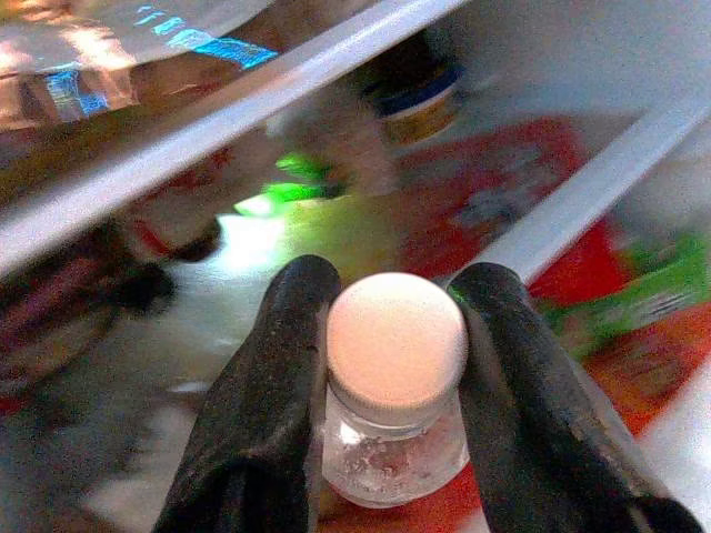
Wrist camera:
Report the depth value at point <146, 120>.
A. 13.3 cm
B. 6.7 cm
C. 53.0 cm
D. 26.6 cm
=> A
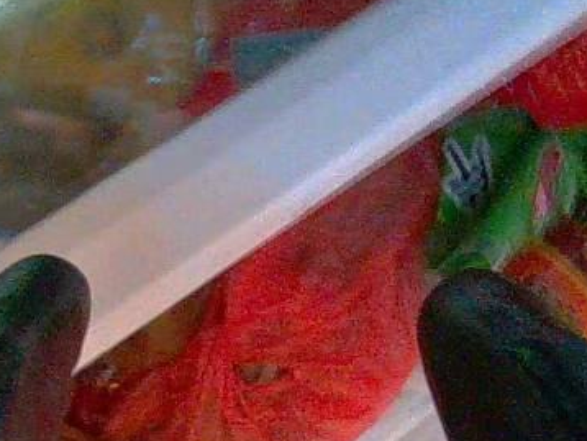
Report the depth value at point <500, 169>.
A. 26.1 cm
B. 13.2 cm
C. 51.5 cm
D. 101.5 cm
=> A
